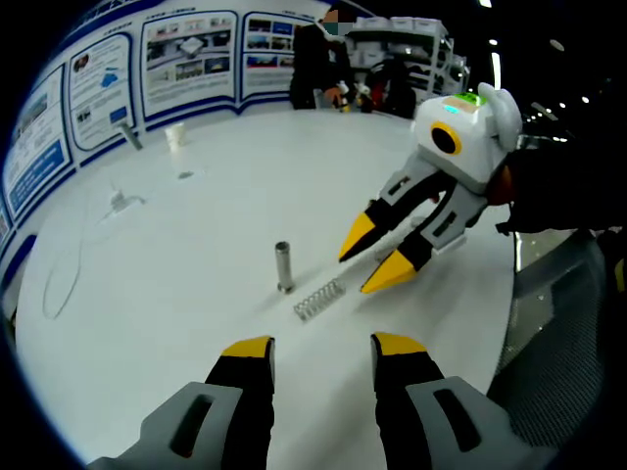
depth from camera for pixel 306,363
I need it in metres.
0.147

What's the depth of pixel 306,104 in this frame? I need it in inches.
48.6

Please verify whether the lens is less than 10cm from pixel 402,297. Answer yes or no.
no

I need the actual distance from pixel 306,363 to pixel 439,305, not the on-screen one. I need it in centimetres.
15.1

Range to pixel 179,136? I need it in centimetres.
50.3

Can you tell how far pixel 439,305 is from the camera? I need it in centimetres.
19.1

